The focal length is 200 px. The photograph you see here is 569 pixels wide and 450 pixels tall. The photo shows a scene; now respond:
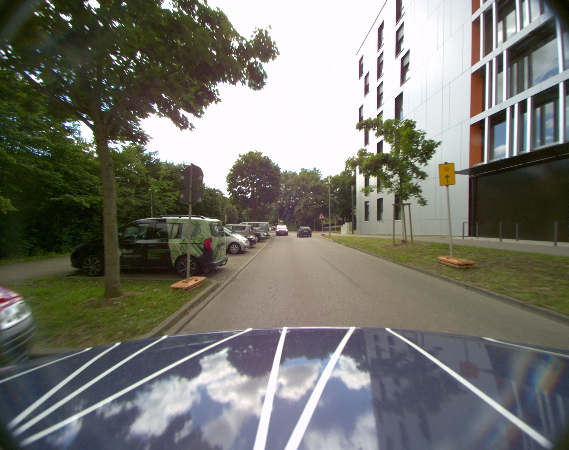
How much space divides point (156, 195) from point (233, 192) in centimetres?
1089

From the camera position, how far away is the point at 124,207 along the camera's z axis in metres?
12.8

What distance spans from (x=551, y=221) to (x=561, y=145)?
3113 millimetres

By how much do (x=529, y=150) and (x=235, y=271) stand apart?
13458 millimetres

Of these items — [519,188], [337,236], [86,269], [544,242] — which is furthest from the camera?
[337,236]

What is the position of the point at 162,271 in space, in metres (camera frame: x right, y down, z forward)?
(-3.50, 1.25, 5.69)

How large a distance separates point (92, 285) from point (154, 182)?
439 inches

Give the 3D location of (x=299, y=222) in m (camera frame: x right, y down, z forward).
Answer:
(3.56, -1.20, 53.08)

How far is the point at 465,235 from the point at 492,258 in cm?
717

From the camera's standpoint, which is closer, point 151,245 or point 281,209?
point 151,245

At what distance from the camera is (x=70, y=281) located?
5.70 meters

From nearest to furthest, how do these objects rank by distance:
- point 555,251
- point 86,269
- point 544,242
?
point 86,269, point 555,251, point 544,242

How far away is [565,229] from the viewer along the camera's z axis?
7811 millimetres

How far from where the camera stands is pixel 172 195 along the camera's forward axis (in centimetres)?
1555

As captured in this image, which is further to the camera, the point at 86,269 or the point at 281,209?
the point at 281,209

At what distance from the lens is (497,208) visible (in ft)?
32.9

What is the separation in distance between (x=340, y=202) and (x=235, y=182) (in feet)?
119

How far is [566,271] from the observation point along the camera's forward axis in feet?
14.3

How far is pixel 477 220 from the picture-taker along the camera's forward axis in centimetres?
1091

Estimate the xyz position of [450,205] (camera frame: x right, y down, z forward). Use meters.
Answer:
(10.21, -1.37, 12.38)

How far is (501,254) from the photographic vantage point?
610 cm

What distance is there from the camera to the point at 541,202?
846cm

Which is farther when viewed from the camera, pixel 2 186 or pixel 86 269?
pixel 2 186
